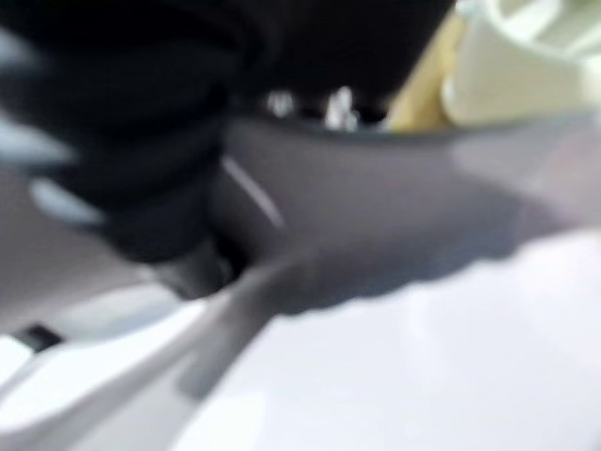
Q: From the camera, how far is the spot at pixel (99, 390)?
[1] 4.2 centimeters [2] 8.1 centimeters [3] 15.4 centimeters
A: 3
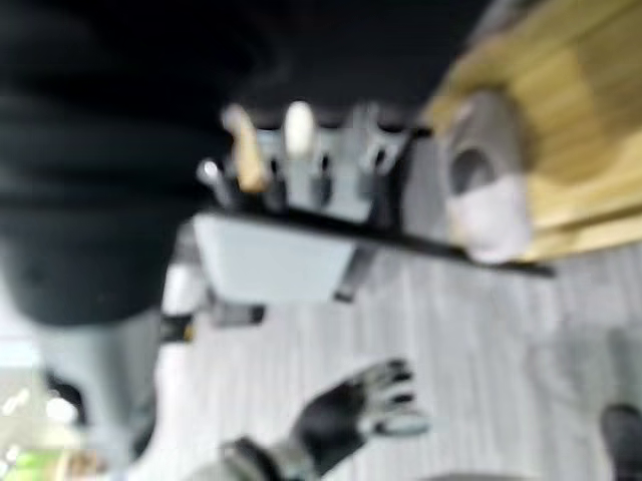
Q: From the camera, how far is the spot at pixel (566, 319)?
[1] 64.8 centimeters [2] 134.0 centimeters [3] 277.3 centimeters [4] 31.3 centimeters
A: 1
